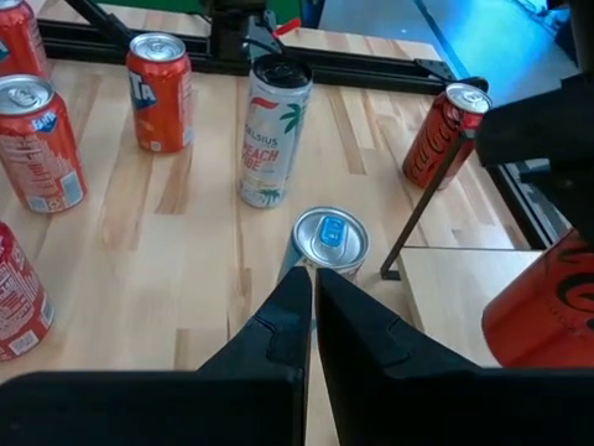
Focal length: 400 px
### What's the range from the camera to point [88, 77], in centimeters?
55.2 cm.

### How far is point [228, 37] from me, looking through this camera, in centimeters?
57.5 cm.

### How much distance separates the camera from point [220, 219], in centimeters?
42.9 cm.

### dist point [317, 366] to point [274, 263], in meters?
0.110 m.

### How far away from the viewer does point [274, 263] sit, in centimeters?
40.6 cm.

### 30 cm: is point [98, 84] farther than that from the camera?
Yes.

